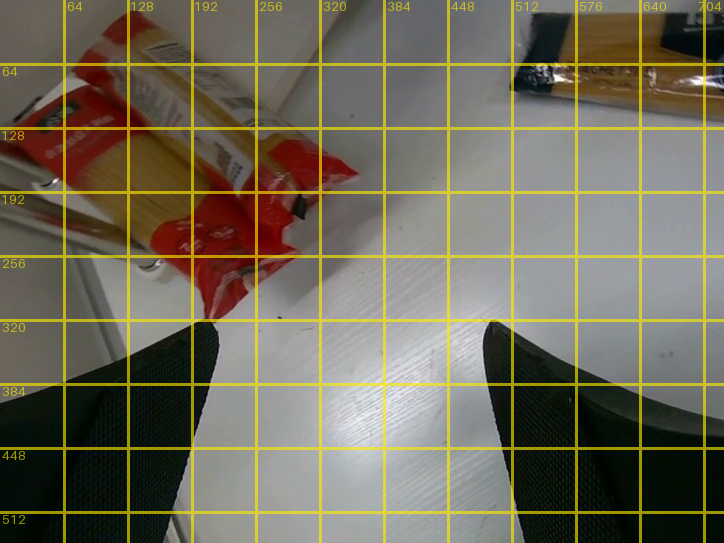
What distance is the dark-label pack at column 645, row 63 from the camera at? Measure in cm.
32.0 centimeters
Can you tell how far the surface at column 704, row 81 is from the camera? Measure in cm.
30.6 centimeters
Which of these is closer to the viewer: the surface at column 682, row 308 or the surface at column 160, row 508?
The surface at column 160, row 508
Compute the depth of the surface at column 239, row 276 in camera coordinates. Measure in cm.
31.9 centimeters
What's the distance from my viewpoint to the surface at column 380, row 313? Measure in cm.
37.4 centimeters
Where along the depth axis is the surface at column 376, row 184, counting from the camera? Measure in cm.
39.9 centimeters
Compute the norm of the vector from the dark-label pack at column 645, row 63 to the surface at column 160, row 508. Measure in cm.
38.6 centimeters
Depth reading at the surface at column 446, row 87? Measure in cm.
39.7 centimeters
